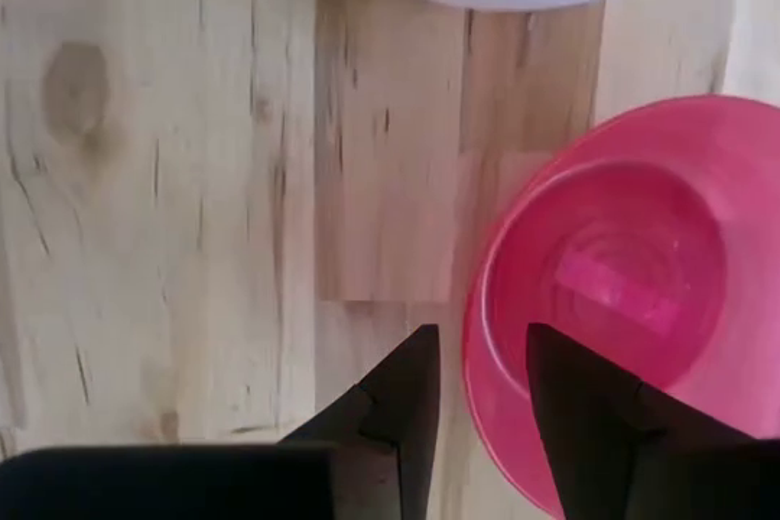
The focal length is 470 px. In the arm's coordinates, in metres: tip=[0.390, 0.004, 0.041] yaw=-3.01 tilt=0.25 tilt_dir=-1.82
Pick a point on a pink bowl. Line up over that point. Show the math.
Pink bowl: pixel (691, 243)
Where the gripper would land: (463, 299)
Offset right in the image ≈ 0.077 m
Offset up in the image ≈ 0.018 m
Image right, in the arm's axes = (cos(yaw), sin(yaw)) = (cos(-3.01), sin(-3.01)) = (-0.991, -0.131)
Image up, in the arm's axes = (-sin(yaw), cos(yaw)) = (0.131, -0.991)
Move = offset right × image right + offset up × image up = 0.077 × (-0.991, -0.131) + 0.018 × (0.131, -0.991) = (-0.074, -0.028) m
Target = tip + move = (0.390, 0.004) + (-0.074, -0.028) = (0.316, -0.024) m
Length of the move = √((-0.074)² + (-0.028)²) = 0.079 m
Lined up already (within 0.02 m)? 0.079 ≥ 0.02, so no
